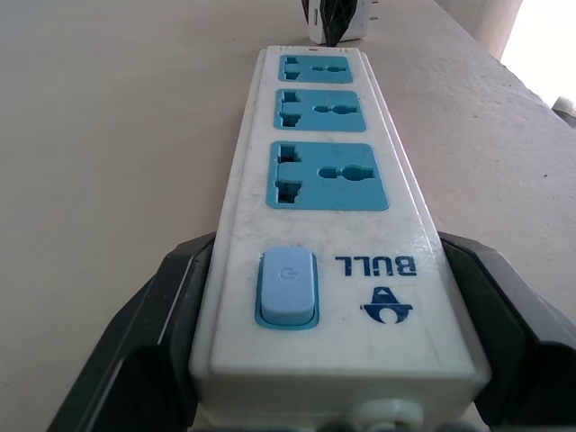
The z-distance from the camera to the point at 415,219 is 9.3 cm.
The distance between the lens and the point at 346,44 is 27.5 cm.
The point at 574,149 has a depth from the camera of 18.1 cm.
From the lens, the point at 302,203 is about 9.7 cm away.
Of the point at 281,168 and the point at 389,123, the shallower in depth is the point at 281,168.
